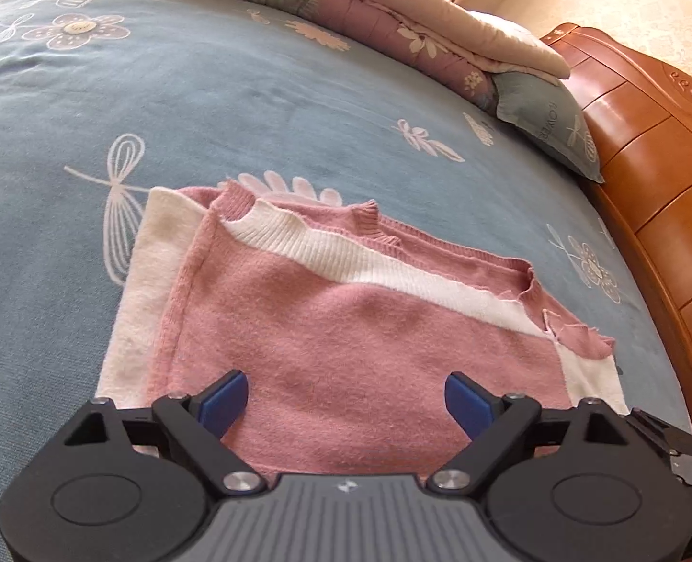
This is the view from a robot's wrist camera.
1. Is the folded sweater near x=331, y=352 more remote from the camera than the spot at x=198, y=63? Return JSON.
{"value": false}
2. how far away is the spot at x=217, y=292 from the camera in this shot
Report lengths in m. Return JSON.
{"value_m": 0.171}
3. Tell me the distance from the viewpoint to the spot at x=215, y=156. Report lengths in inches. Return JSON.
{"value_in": 10.1}
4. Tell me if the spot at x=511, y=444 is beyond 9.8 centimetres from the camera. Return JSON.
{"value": false}
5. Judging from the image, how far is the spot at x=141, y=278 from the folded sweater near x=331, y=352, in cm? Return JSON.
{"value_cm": 10.3}
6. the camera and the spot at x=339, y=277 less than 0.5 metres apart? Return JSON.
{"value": true}
